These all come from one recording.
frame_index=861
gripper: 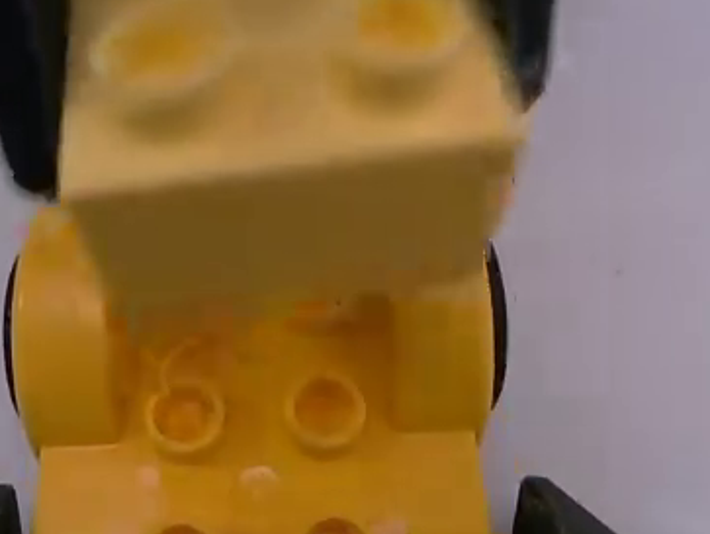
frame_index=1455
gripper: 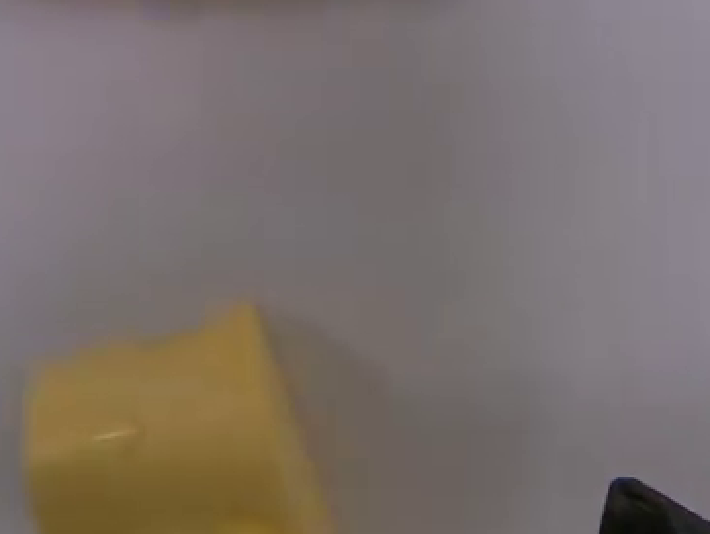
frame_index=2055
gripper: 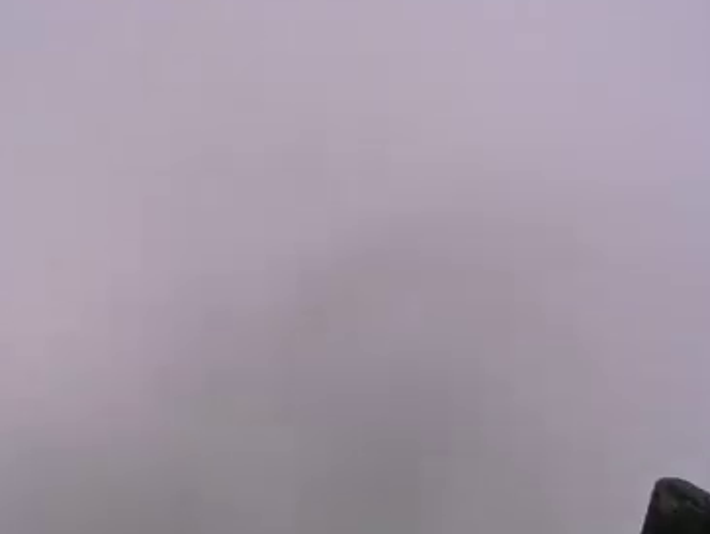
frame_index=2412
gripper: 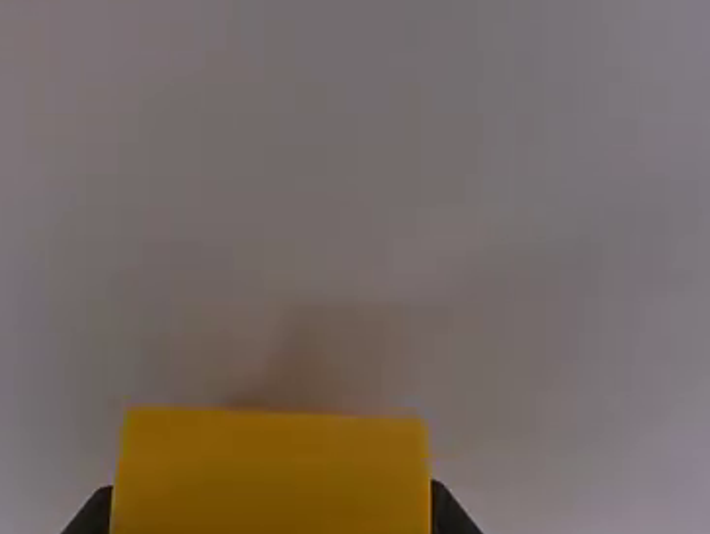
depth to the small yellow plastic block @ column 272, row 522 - 0.077 metres.
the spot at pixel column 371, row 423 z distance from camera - 0.084 metres.
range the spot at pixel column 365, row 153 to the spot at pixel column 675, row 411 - 0.058 metres.
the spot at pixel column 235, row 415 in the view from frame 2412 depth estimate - 0.082 metres.
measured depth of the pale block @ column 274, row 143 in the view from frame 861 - 0.054 metres.
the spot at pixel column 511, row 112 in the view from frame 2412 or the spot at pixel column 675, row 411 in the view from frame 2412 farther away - The spot at pixel column 675, row 411 in the view from frame 2412.
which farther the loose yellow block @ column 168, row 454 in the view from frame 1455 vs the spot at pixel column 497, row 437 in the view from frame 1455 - The spot at pixel column 497, row 437 in the view from frame 1455.
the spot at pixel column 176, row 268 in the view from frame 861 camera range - 0.062 metres.
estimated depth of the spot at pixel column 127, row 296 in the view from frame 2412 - 0.093 metres.
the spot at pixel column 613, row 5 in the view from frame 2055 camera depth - 0.195 metres.
